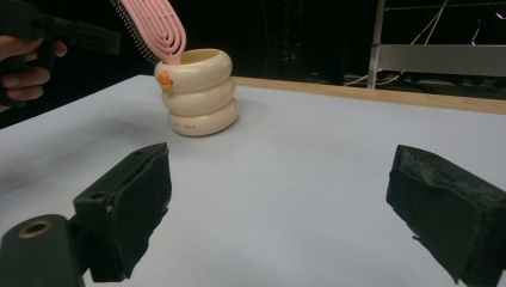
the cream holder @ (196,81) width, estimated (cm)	9.6
